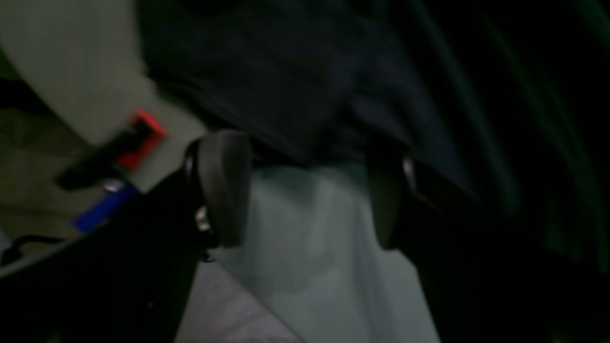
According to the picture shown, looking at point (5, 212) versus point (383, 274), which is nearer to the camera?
point (383, 274)

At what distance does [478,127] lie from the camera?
0.140m

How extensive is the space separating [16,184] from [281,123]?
1.348 m

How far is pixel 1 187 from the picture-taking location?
0.994 meters

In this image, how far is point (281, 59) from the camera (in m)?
0.140

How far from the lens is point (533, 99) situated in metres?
0.134

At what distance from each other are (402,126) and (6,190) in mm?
1432

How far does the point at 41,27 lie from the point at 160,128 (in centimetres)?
8.7

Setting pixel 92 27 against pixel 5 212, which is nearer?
pixel 92 27

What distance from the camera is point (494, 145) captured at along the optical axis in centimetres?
14.1

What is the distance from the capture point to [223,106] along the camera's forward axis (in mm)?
140

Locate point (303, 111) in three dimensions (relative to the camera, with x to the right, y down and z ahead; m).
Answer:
(-0.001, -0.030, 0.138)

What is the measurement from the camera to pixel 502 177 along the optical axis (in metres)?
0.143

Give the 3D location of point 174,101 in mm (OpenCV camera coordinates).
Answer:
(-73, -39, 154)

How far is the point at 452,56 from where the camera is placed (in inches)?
5.34

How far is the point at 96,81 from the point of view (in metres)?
0.155

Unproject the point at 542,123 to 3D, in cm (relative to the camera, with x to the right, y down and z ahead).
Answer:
(11.9, -2.4, 13.5)

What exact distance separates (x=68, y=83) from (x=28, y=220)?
1249 millimetres

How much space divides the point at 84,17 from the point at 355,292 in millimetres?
215

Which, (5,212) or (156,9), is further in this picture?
(5,212)
